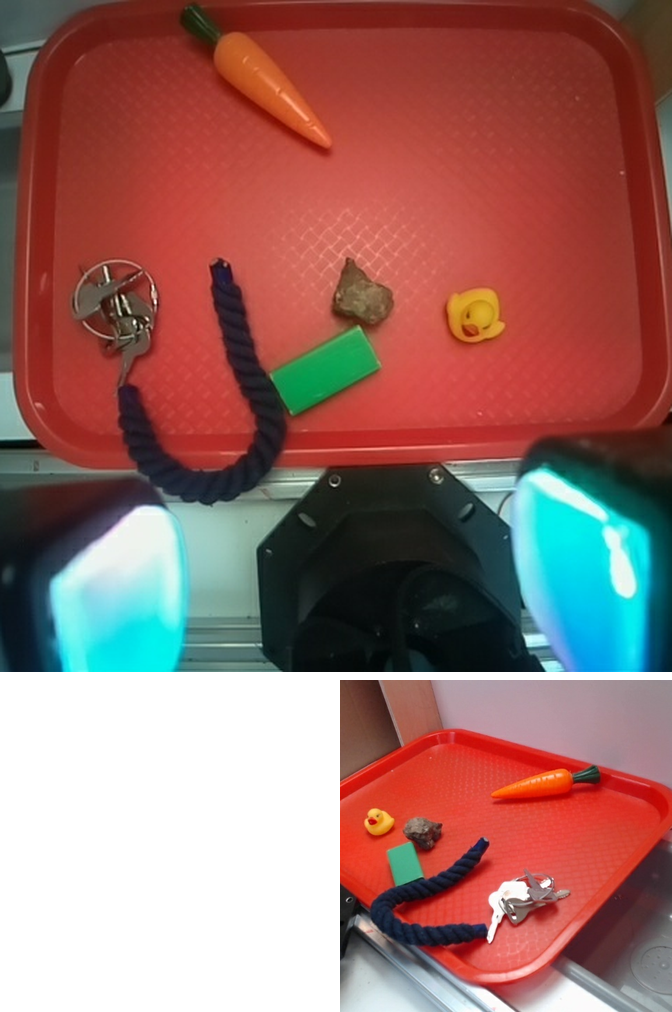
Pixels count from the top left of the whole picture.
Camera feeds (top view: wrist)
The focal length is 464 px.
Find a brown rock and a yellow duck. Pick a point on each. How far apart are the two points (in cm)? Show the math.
Brown rock: at (363, 294), depth ≈ 28.3 cm
Yellow duck: at (475, 315), depth ≈ 28.9 cm
Offset across the image ≈ 7.1 cm
Depth offset = 28.9 - 28.3 = 0.6 cm
Total distance = √(offset across the image² + depth offset²) = √(7.1² + 0.6²) = 7.1 cm
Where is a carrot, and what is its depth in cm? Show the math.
Pixel: (270, 77)
Edge pixels: (242, 93), (272, 61)
Apparent span = √((272 - 242)² + (93 - 61)²) = 44 px
Actual span ≈ 2.7 cm
Depth = focal length × actual span / apparent span = 464 × 2.7 / 44 = 28.5 cm
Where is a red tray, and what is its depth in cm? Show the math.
Pixel: (628, 210)
Edge pixels: (18, 234), (670, 234)
Apparent span = 670 - 18 = 652 px
Actual span ≈ 41.9 cm
Depth = focal length × actual span / apparent span = 464 × 41.9 / 652 = 29.8 cm
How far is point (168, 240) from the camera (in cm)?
29.6
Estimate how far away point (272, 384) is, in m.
0.286
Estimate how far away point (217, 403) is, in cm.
29.1
